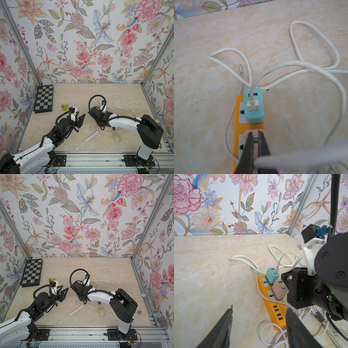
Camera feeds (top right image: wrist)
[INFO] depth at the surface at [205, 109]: 7.9 inches
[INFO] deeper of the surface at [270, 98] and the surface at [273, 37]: the surface at [273, 37]
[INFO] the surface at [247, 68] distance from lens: 9.6 inches
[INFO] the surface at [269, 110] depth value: 7.9 inches
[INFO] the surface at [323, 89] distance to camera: 8.7 inches
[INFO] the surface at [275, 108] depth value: 8.0 inches
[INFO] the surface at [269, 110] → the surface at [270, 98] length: 1.0 inches
